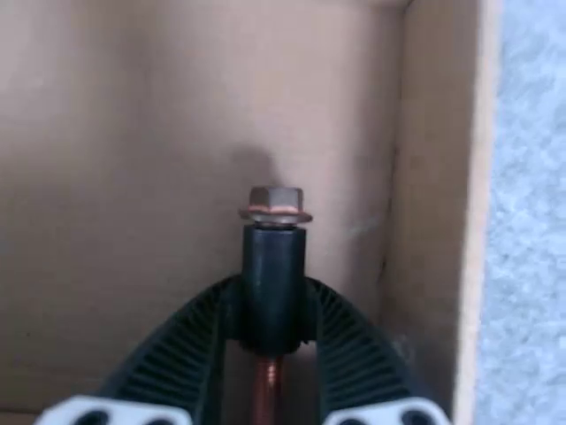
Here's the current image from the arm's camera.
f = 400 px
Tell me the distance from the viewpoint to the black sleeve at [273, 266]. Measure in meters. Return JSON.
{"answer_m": 0.109}
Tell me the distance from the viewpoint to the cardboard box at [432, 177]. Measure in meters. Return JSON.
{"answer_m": 0.115}
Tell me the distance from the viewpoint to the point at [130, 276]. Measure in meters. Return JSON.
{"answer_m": 0.132}
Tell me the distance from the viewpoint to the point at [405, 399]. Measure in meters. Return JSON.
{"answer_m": 0.078}
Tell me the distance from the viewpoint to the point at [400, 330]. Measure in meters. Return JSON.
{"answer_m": 0.125}
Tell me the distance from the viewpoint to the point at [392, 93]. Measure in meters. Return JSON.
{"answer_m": 0.149}
